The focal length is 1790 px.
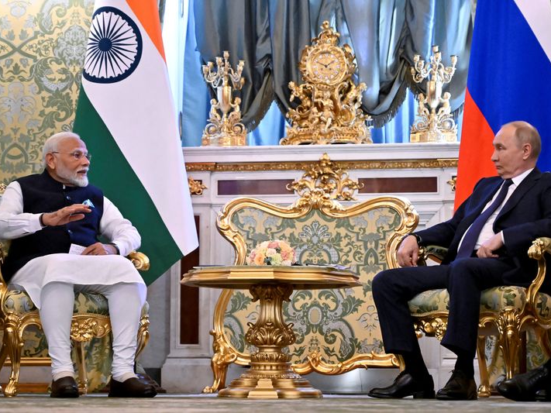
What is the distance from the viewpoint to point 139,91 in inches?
356

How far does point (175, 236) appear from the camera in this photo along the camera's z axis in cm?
884

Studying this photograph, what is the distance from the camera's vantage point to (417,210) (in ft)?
30.8

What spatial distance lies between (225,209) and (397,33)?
2.14 m

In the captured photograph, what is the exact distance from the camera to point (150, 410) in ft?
14.7

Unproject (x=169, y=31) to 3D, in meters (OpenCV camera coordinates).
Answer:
(-0.61, -1.00, 10.22)

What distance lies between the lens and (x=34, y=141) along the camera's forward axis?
32.7 feet

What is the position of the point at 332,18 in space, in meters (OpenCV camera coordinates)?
(0.33, -1.09, 10.38)

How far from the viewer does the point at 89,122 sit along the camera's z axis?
8.99 metres

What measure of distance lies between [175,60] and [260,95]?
543 millimetres

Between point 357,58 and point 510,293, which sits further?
point 357,58

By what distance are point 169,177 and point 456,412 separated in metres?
4.75

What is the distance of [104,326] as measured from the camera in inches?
284

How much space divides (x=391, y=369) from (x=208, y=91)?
7.51 ft

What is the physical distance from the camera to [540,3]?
29.7 ft

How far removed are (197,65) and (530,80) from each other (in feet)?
8.12

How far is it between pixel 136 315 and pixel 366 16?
3.64m

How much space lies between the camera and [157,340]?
381 inches

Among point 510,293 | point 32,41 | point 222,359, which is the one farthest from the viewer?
point 32,41

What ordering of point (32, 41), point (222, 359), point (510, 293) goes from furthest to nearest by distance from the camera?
point (32, 41) > point (222, 359) > point (510, 293)

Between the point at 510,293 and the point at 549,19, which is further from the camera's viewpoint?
the point at 549,19

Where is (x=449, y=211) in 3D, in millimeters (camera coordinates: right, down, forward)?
(911, 24, 9353)

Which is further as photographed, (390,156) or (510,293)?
(390,156)
